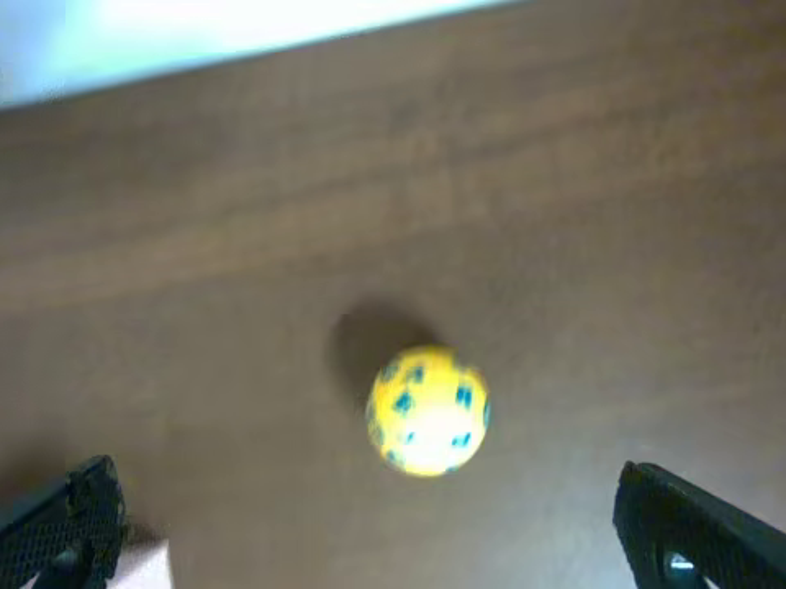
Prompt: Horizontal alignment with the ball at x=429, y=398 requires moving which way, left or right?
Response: right

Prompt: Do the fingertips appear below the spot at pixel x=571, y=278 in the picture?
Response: yes

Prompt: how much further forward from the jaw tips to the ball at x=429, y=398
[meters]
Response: 0.150

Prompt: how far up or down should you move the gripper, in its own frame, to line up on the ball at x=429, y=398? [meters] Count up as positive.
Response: -0.088

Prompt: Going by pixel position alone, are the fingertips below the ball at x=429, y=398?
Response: yes

